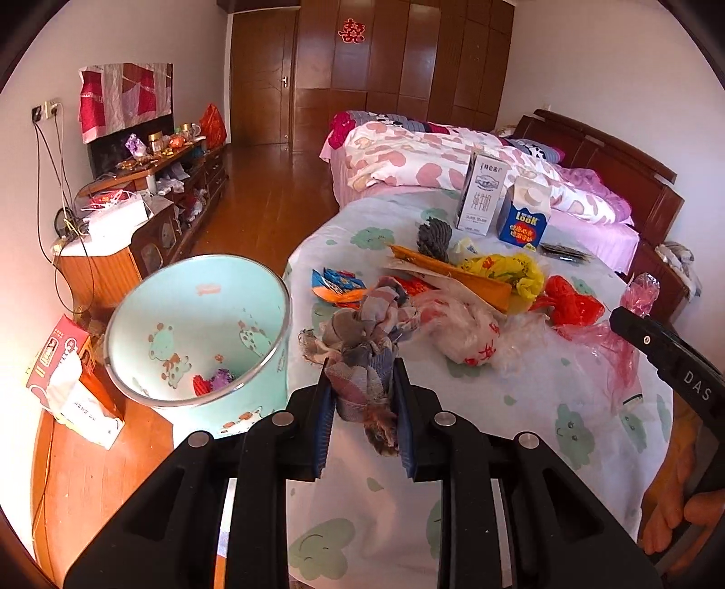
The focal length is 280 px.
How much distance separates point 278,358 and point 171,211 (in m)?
1.251

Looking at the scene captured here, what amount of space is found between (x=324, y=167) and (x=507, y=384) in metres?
2.797

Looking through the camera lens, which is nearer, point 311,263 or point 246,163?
point 311,263

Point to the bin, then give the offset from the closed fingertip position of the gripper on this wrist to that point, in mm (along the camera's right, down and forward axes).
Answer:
(200, 326), offset (-247, 9, 241)

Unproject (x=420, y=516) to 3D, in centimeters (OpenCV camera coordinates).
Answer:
(3.7, 13.9, 13.5)

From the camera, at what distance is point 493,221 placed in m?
0.475

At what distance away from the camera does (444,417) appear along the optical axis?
7.7cm

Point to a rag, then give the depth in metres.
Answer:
(367,335), 0.124 metres

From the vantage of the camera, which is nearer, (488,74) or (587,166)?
(587,166)

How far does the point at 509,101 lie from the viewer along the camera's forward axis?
2.639 meters

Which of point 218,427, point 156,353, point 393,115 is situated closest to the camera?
point 218,427

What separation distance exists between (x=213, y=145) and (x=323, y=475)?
6.965ft

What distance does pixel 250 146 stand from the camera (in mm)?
3275

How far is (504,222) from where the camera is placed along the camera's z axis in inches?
16.20

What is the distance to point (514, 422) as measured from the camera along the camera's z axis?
0.185 metres

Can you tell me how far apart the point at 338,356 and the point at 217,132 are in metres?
2.133

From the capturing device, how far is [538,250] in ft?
1.356

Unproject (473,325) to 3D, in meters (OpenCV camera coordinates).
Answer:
(0.089, 0.022, 0.213)

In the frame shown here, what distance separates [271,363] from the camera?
230 millimetres
